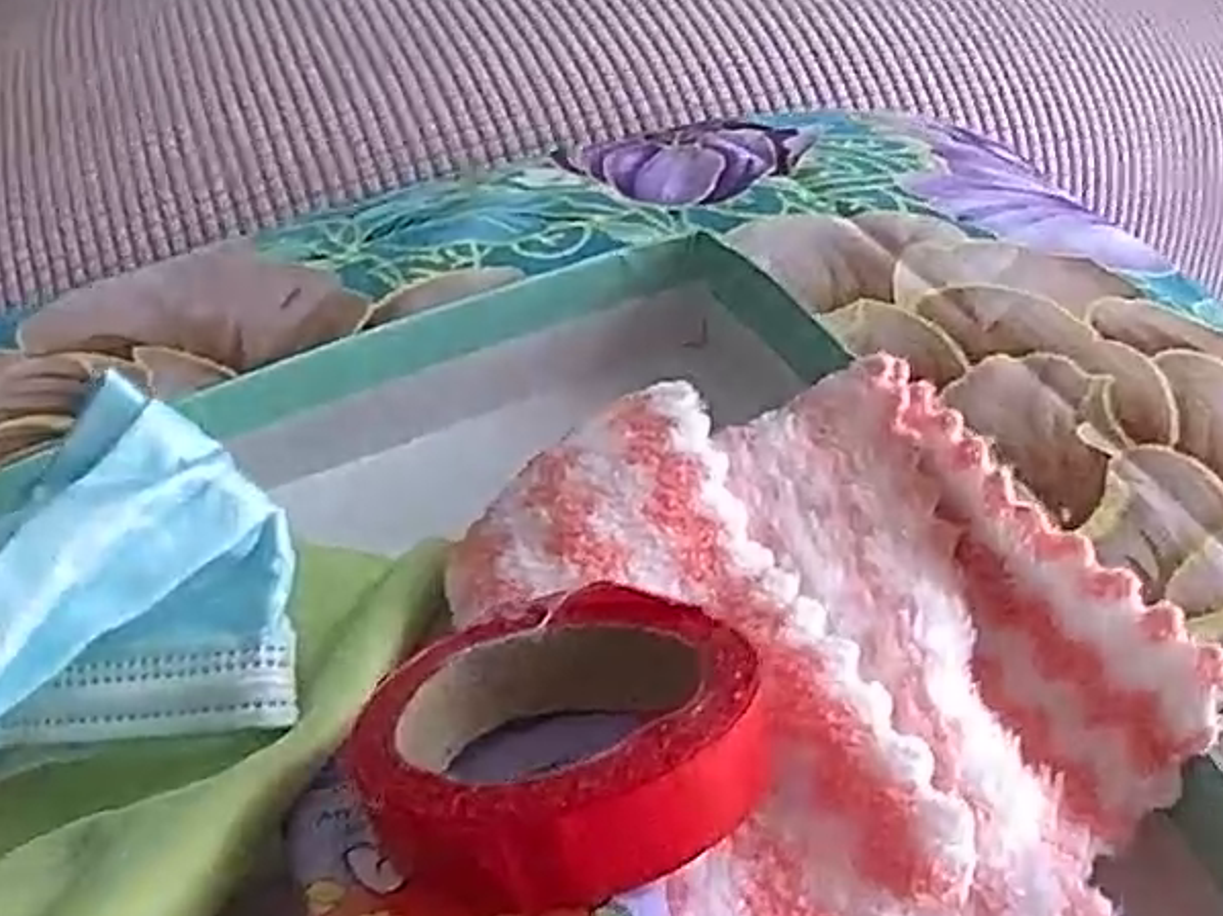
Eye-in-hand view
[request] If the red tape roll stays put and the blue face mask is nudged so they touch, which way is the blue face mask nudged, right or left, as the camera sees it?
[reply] right
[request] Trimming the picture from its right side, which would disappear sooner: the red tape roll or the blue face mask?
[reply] the red tape roll
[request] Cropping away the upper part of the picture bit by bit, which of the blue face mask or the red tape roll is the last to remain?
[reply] the red tape roll
